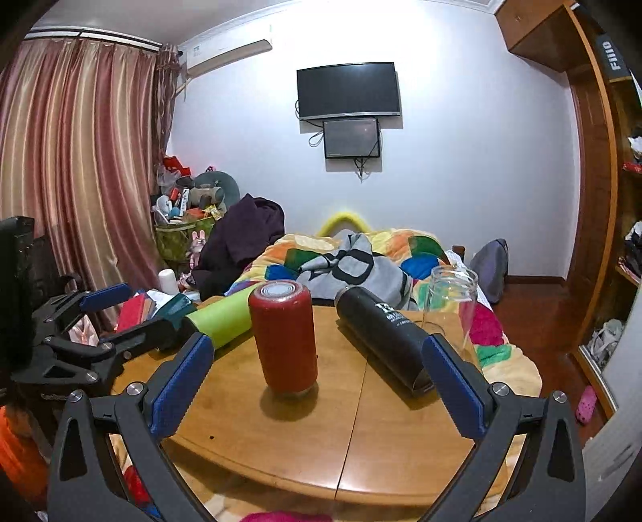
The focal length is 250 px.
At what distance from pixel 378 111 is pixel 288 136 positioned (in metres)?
0.728

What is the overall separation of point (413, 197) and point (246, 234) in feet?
4.188

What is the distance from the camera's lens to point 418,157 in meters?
1.589

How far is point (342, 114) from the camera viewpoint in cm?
154.5

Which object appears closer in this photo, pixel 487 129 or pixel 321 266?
pixel 321 266

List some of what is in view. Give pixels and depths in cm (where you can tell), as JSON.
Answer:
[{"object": "black bottle", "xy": [381, 337], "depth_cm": 28.3}, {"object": "clear glass jar", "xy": [454, 301]}]

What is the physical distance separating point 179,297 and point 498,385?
41.8 cm

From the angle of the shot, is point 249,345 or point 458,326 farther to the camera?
point 249,345

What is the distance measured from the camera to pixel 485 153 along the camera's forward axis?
1.420 m

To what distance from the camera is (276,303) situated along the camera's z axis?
8.28 inches

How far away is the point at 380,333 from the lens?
0.288 metres

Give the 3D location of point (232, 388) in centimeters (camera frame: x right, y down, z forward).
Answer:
(-10.3, 15.1, 27.0)

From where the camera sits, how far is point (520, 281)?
168.7cm

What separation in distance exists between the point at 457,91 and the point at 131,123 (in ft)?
8.690

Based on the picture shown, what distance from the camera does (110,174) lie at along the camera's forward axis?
1.312 m

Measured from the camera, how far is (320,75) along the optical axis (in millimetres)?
1449

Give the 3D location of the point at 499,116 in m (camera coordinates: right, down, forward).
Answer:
(1.443, -1.174, 1.258)

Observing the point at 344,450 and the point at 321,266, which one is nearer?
the point at 344,450
